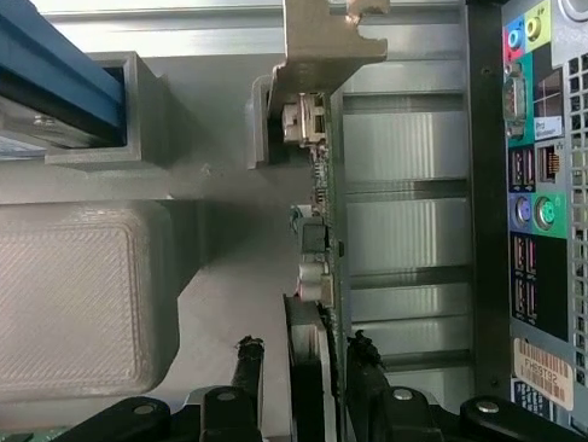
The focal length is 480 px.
The depth at the spot at pixel <297, 332> is 0.139m.
The distance between the lens and the spot at pixel <186, 79> is 0.202m.
Seen from the camera, the spot at pixel <155, 166> lies at a depth of 0.188m.
Relative to the camera, the spot at pixel <347, 317> sits at a depth of 0.215m.
